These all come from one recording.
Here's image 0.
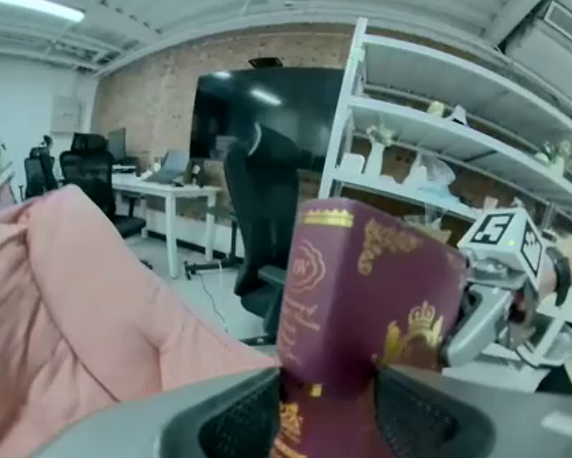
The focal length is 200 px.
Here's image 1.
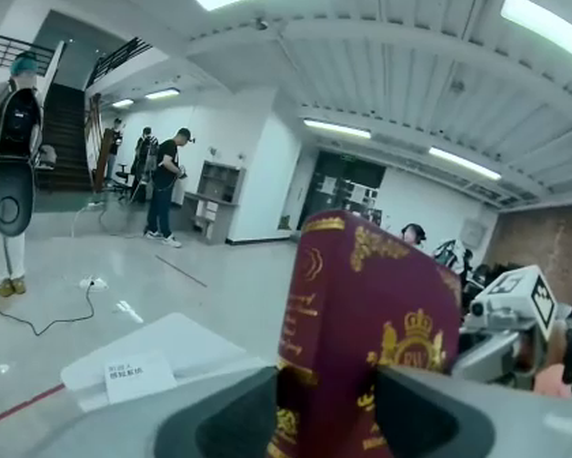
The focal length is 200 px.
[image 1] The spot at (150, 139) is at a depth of 3.52 m.
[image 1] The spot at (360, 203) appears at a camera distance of 4.84 m.
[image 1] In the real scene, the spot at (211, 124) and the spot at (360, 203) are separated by 3.64 m, point to point.
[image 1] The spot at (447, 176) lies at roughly 3.77 m from the camera.
